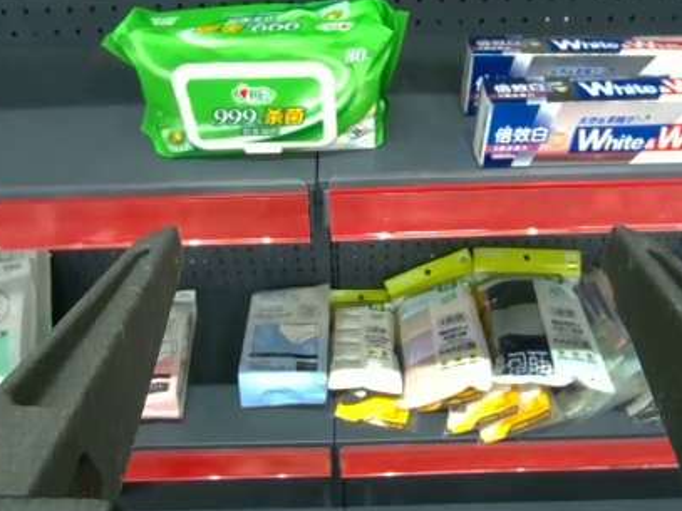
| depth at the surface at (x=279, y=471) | 0.733 m. |
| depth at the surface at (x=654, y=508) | 0.965 m. |
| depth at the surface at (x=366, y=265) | 0.876 m. |
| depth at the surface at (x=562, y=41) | 0.476 m. |
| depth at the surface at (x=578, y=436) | 0.709 m. |
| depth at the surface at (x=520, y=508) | 0.979 m. |
